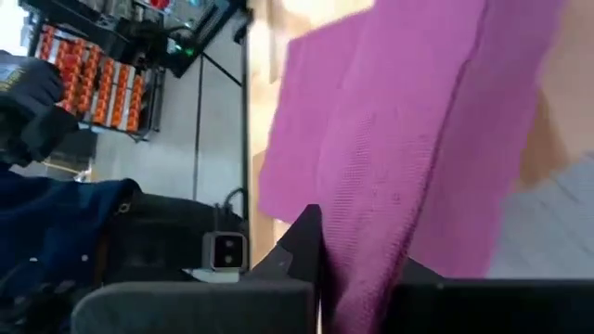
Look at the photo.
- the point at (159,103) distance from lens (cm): 342.7
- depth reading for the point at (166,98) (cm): 333.2
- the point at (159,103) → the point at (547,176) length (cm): 374.3
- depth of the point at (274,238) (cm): 35.2
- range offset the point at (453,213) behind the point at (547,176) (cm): 3.0
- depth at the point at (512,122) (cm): 19.2
